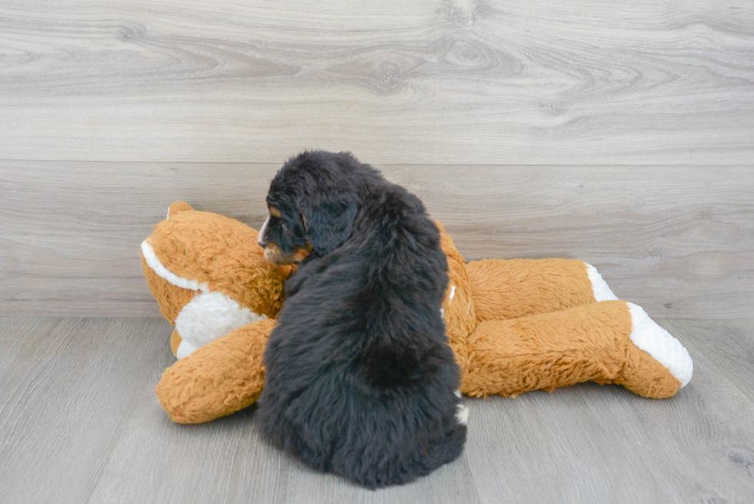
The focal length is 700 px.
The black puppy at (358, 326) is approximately 0.168 meters in width.
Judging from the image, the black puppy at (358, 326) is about 0.326 meters long.
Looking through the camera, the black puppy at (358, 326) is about 0.669 meters away.
